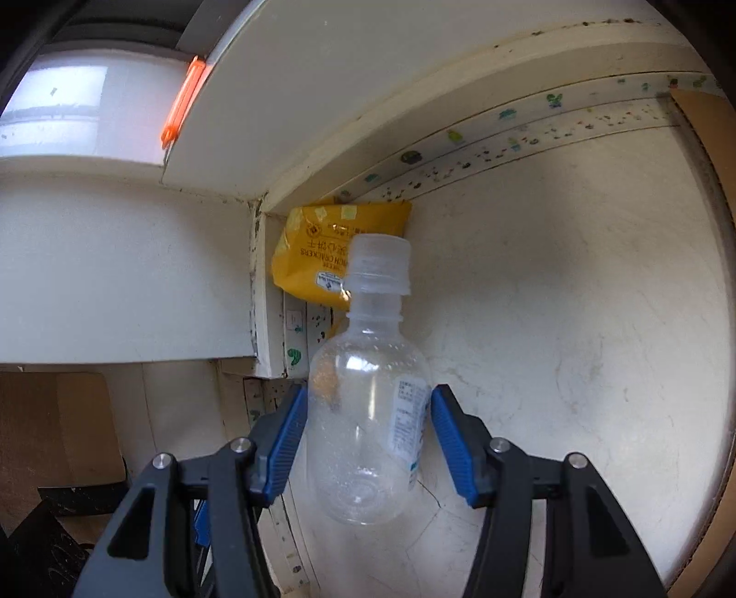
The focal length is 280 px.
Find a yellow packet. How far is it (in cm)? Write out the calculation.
Pixel: (310, 256)
Opposite edges: (318, 303), (351, 204)
Size in the image = sqrt((351 - 318)^2 + (303 - 204)^2) = 104 px
Real size: about 5.1 cm
Distance from the camera = focal length * real size / size in the image = 280 * 5.1 / 104 = 13.7 cm
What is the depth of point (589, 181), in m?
0.078
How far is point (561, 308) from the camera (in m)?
0.091
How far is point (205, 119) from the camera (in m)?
0.087
